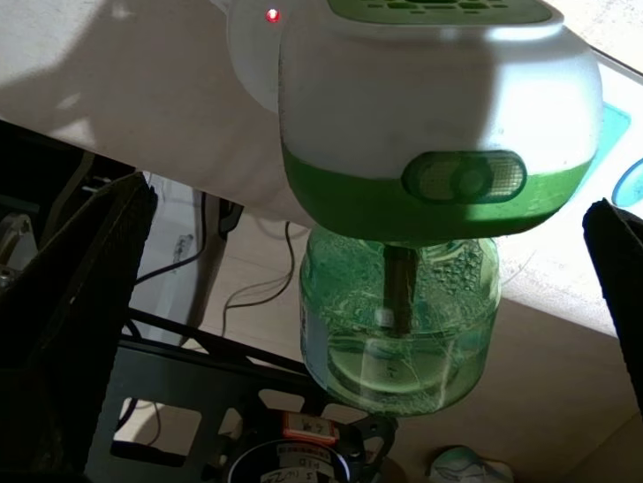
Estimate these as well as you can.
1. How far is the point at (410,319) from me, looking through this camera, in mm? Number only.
121
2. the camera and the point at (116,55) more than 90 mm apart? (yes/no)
Yes
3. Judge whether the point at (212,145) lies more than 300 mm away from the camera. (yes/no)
No
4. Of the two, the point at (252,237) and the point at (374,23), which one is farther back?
point at (252,237)
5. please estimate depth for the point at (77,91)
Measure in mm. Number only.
199
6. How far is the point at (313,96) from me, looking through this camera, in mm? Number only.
85
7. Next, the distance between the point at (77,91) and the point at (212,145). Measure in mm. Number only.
50
